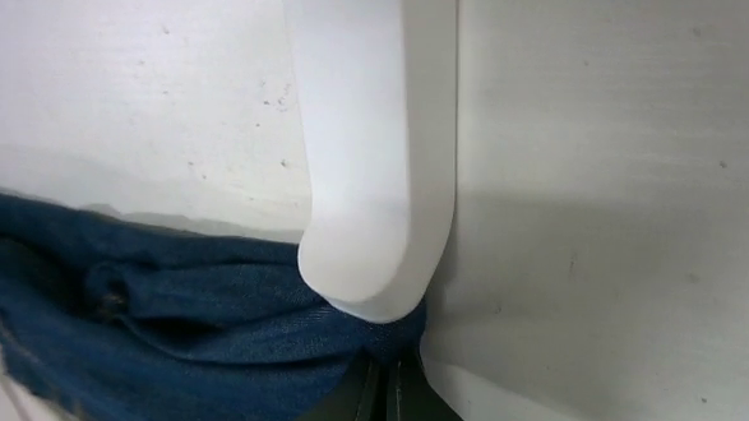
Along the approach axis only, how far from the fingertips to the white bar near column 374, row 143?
1.1 cm
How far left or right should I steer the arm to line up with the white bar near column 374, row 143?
0.2 cm left
